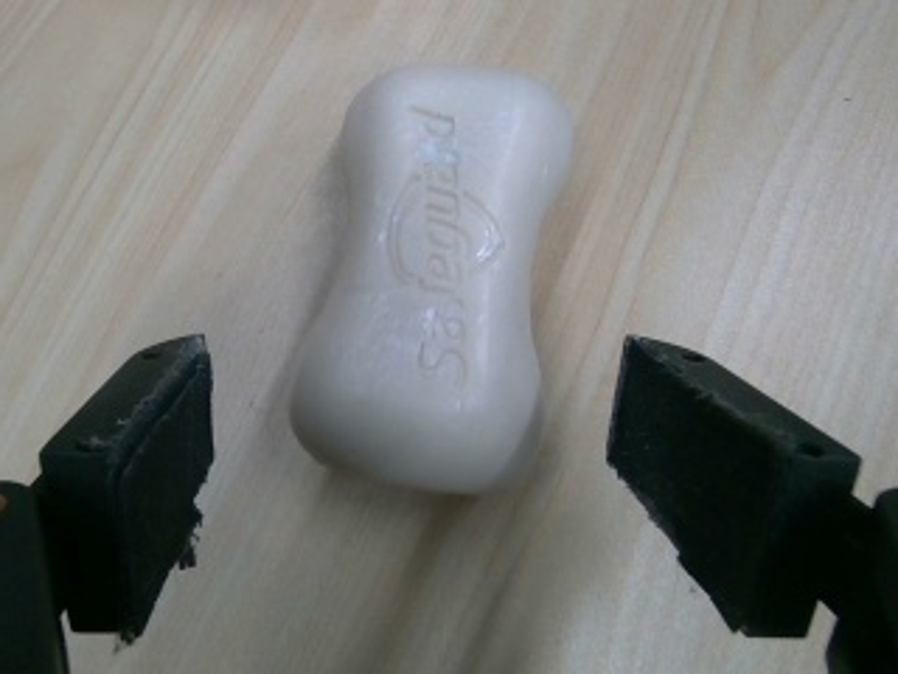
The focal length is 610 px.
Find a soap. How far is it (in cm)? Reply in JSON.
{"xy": [436, 282], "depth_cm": 11.7}
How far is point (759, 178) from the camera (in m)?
0.148
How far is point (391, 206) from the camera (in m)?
0.122
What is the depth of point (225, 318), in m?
0.154
